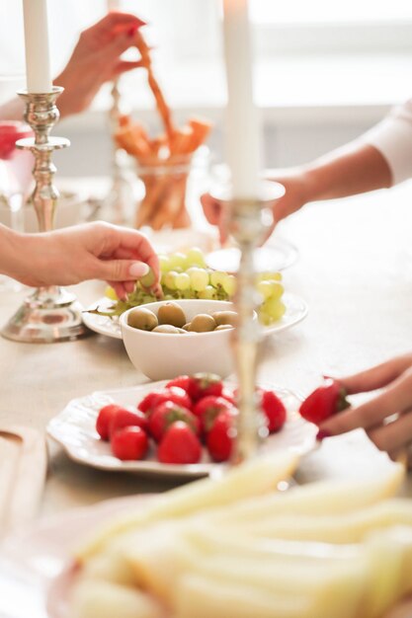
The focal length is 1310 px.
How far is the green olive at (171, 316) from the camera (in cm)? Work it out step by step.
Edge pixels: (157, 316), (185, 316)
Real span ≈ 2.7 cm
Span in the image = 185 - 157 = 28 px
Distance from the camera = focal length × real span / span in the image = 1310 × 2.7 / 28 = 126.3 cm
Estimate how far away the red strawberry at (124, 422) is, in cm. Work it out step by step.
Edge pixels: (108, 425), (146, 425)
Real span ≈ 2.9 cm
Span in the image = 146 - 108 = 38 px
Distance from the camera = focal length × real span / span in the image = 1310 × 2.9 / 38 = 100.0 cm
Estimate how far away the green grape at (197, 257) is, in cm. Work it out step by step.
Edge pixels: (196, 248), (196, 266)
Real span ≈ 1.9 cm
Span in the image = 266 - 248 = 18 px
Distance from the camera = focal length × real span / span in the image = 1310 × 1.9 / 18 = 138.3 cm
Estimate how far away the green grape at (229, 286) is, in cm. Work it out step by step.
Edge pixels: (230, 274), (229, 297)
Real span ≈ 2.2 cm
Span in the image = √((230 - 229)² + (297 - 274)²) = 23 px
Distance from the camera = focal length × real span / span in the image = 1310 × 2.2 / 23 = 125.3 cm
